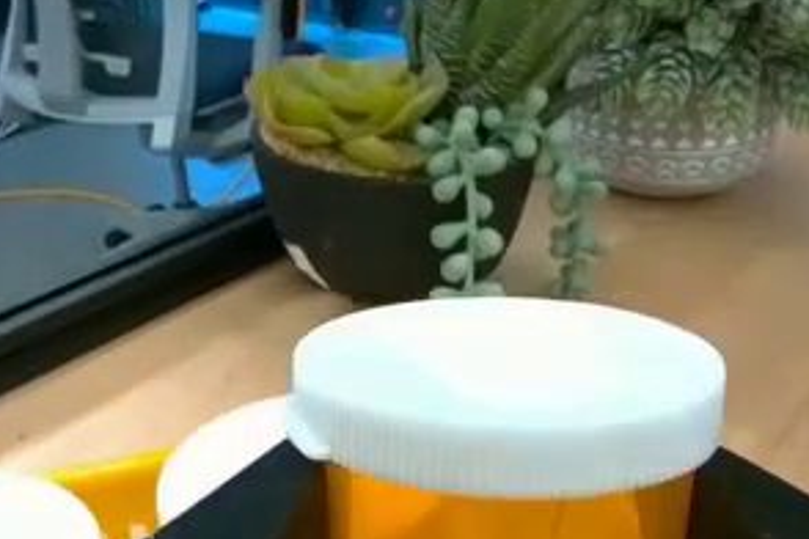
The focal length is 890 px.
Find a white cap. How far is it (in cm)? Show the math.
Position in the image: (469, 397)
Endpoints: (291, 386), (723, 409)
Span in the image = √((723 - 291)² + (409 - 386)²) = 433 px
Real span ≈ 4.0 cm
Depth = focal length × real span / span in the image = 890 × 4.0 / 433 = 8.2 cm
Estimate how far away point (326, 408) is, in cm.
8.2
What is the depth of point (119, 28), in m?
1.61
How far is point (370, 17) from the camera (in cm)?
369.9
